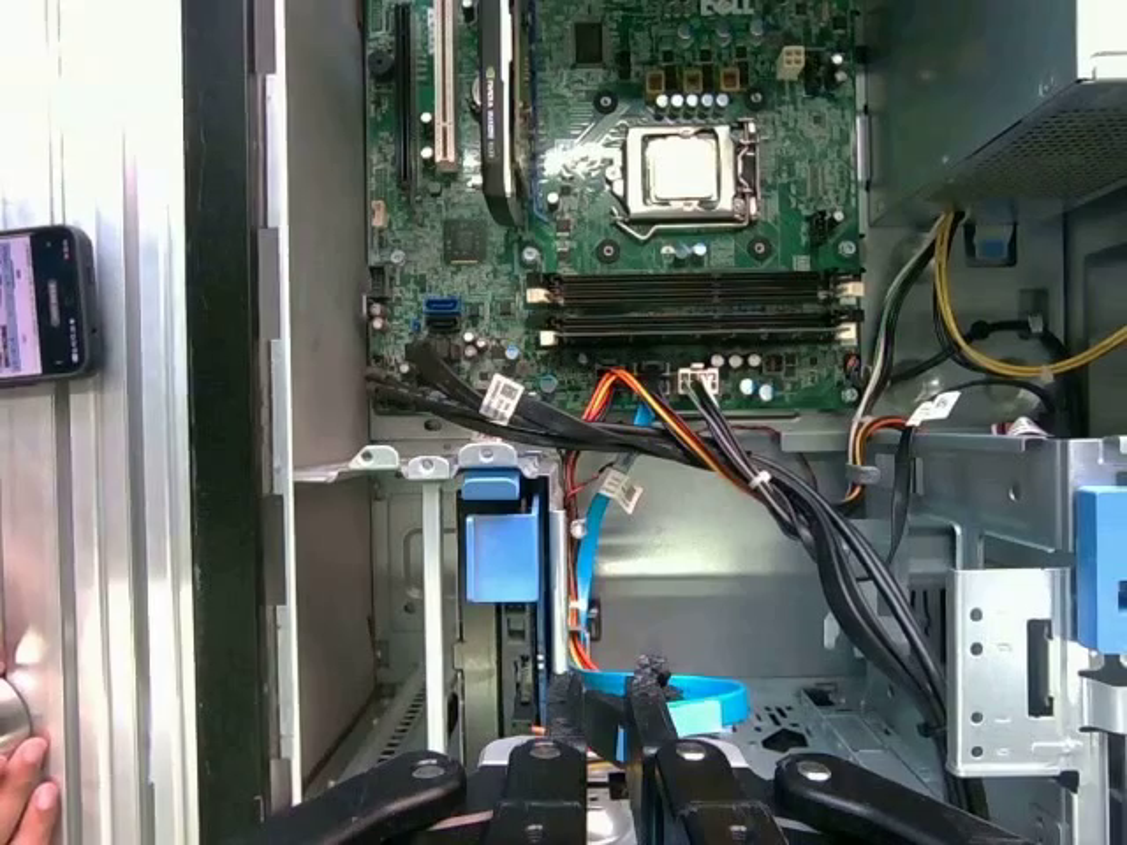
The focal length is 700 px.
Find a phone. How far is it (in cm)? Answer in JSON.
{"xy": [48, 333], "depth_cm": 35.6}
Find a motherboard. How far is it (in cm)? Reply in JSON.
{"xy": [611, 183], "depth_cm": 34.6}
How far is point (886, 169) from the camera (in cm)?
33.6
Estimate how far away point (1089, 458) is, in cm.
20.0
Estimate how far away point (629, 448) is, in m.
0.293
